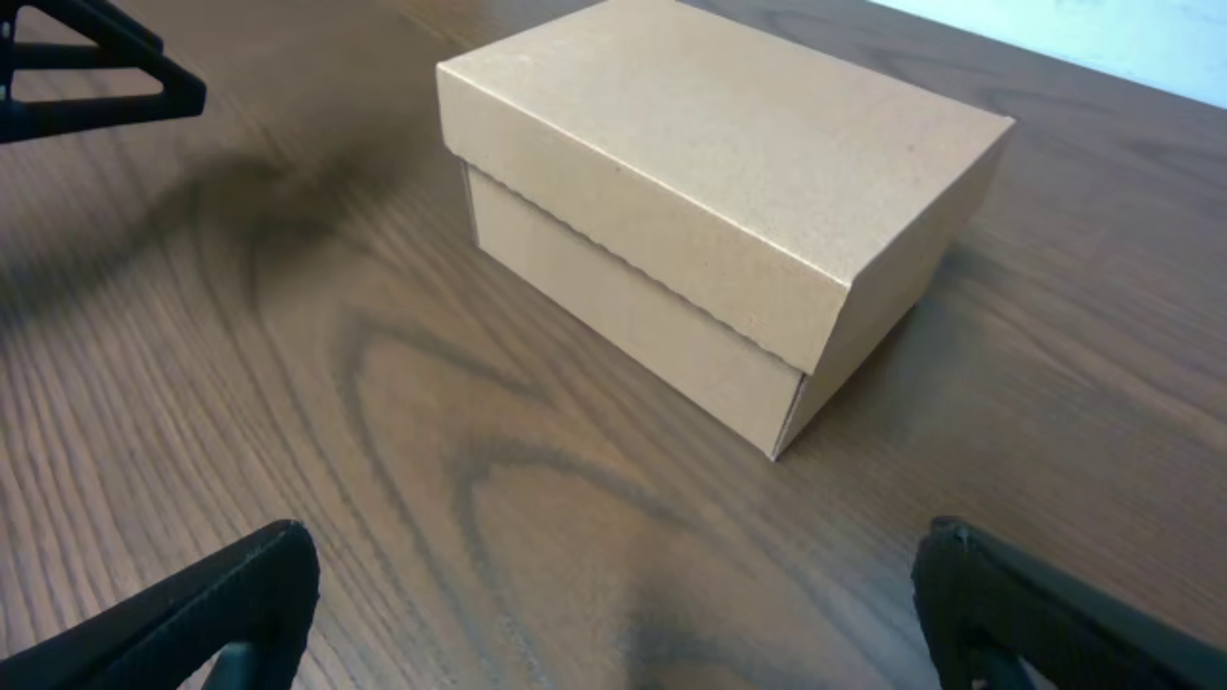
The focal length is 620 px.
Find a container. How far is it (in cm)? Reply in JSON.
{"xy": [710, 173], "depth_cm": 21.0}
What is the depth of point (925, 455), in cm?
25.6
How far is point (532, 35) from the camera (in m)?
0.283
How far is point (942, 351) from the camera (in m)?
0.294
